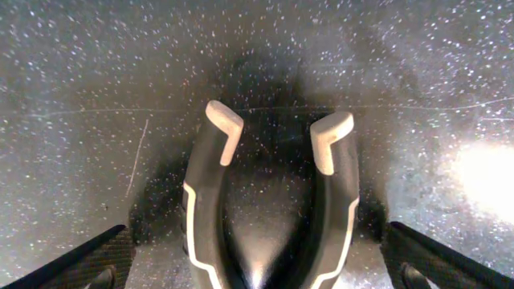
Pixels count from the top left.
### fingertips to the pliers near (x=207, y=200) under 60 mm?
Yes.

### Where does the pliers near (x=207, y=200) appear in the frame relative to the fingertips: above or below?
Above.

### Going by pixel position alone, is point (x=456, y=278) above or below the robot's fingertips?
Below.

